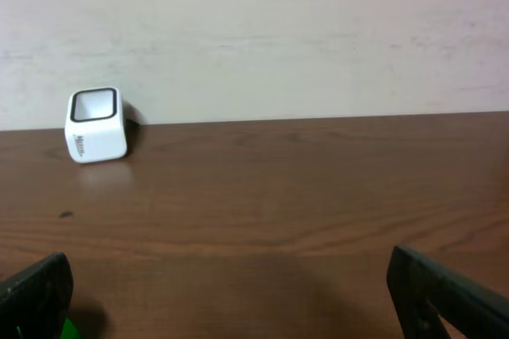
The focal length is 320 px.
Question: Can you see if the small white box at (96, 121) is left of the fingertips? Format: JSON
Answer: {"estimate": true}

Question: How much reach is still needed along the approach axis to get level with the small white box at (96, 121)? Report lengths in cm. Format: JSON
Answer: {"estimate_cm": 38.3}

